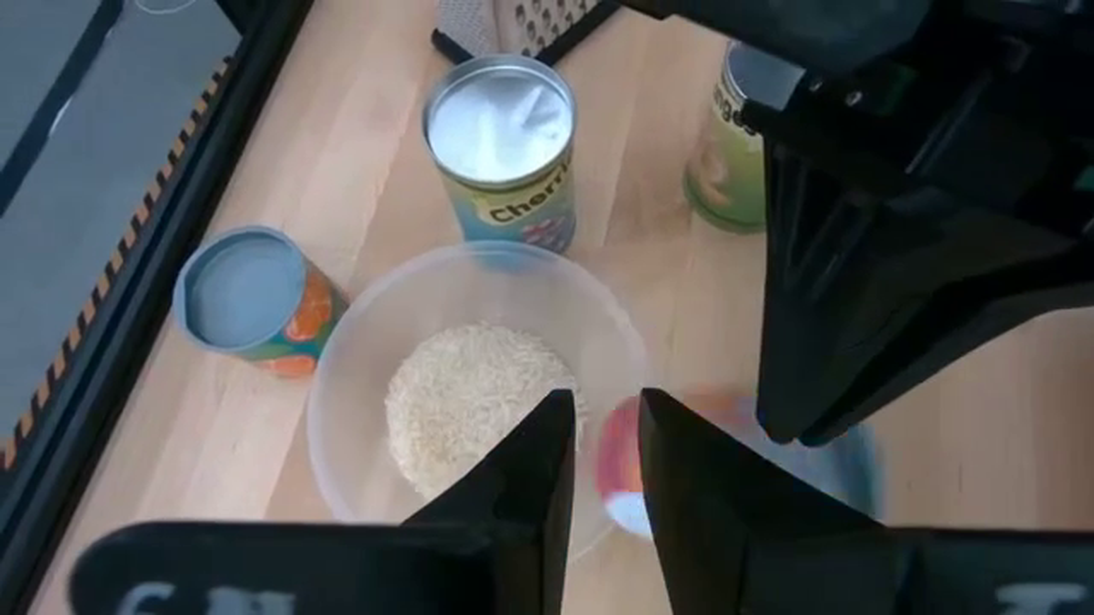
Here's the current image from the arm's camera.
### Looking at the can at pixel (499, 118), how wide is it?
Width-wise, the can at pixel (499, 118) comes in at 6.0 cm.

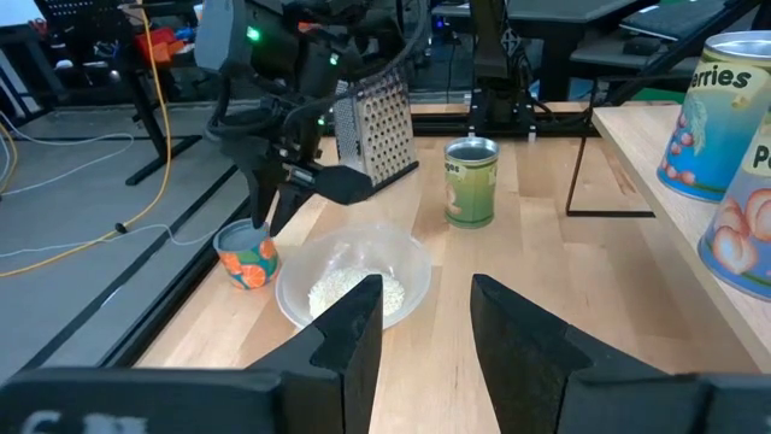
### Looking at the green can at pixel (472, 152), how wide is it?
Width-wise, the green can at pixel (472, 152) comes in at 6.0 cm.

